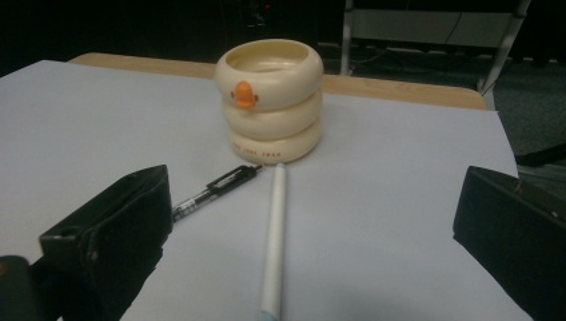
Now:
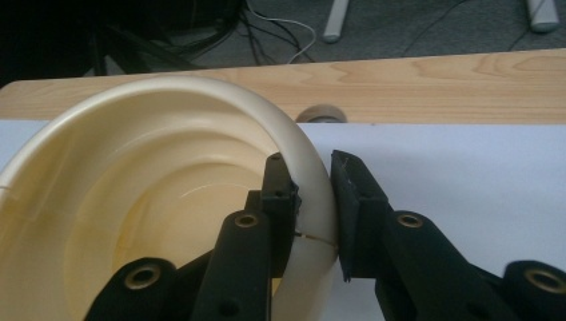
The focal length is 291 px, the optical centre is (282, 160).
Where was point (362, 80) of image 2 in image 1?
[332, 83]
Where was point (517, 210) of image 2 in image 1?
[392, 129]
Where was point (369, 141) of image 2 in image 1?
[327, 99]
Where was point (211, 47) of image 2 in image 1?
hidden
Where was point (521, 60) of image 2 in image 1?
[420, 87]
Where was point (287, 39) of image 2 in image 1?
hidden
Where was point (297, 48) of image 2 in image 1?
hidden
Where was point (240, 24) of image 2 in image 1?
hidden
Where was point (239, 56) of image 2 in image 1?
hidden
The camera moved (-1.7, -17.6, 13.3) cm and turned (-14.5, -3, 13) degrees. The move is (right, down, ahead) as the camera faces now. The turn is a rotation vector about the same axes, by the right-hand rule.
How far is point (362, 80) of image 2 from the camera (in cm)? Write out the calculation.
Same point in image 1: (332, 83)
Lens distortion: small
Corrected for the turn = (332, 83) rotated by (14.5, 3, -13) degrees = (324, -17)
Disparity in y = -17 - 80 = -97 px
Pixels from centre = -17 - 160 = -177 px
Depth = (focal length × move down - pixels from centre × move ahead) / disparity = (291 × (-17.6) - (-177) × 13.3) / (-97) = (-5121.6 - (-2354.1)) / (-97) = -2767.5 / (-97) = 28.5 cm
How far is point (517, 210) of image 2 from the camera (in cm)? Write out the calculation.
Same point in image 1: (392, 129)
Lens distortion: small
Corrected for the turn = (392, 129) rotated by (14.5, 3, -13) degrees = (399, 21)
Disparity in y = 21 - 210 = -189 px
Pixels from centre = 21 - 160 = -139 px
Depth = (focal length × move down - pixels from centre × move ahead) / disparity = (291 × (-17.6) - (-139) × 13.3) / (-189) = (-5121.6 - (-1848.7)) / (-189) = -3272.9 / (-189) = 17.3 cm
